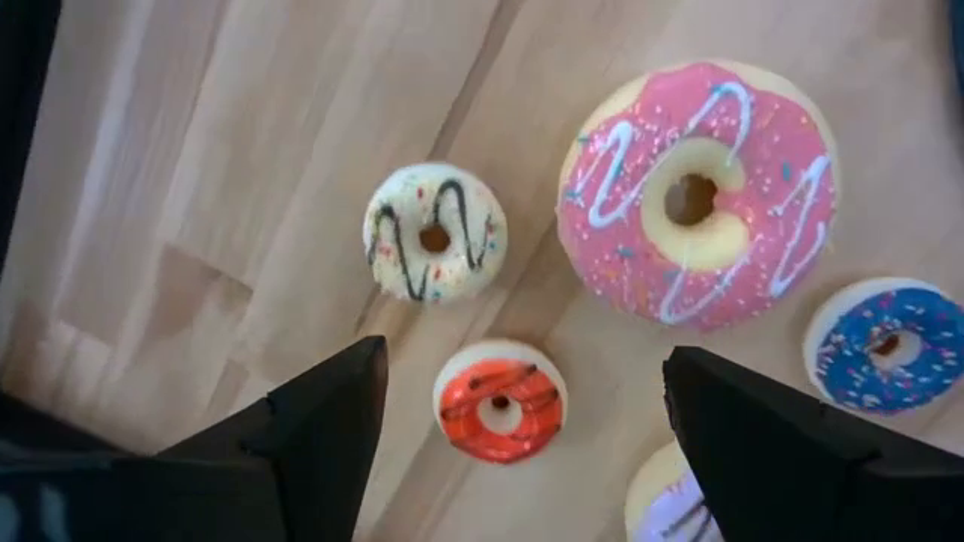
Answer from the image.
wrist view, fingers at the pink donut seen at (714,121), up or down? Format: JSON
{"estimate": "up"}

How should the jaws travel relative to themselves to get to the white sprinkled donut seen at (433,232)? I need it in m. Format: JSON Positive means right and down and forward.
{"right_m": -0.029, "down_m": -0.012, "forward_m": 0.066}

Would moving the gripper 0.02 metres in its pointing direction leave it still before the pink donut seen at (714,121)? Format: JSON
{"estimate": true}

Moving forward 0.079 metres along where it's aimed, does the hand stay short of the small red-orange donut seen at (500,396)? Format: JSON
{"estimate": false}

